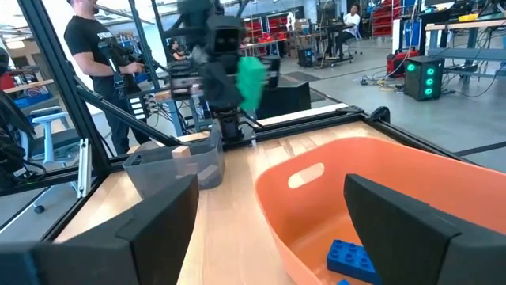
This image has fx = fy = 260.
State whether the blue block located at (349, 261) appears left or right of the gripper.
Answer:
right
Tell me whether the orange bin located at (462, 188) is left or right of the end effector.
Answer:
right
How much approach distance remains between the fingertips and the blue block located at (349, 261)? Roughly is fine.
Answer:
12 centimeters
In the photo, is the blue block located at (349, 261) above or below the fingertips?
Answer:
below
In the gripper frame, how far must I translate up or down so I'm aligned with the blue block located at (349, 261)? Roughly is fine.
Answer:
down: 17 centimeters
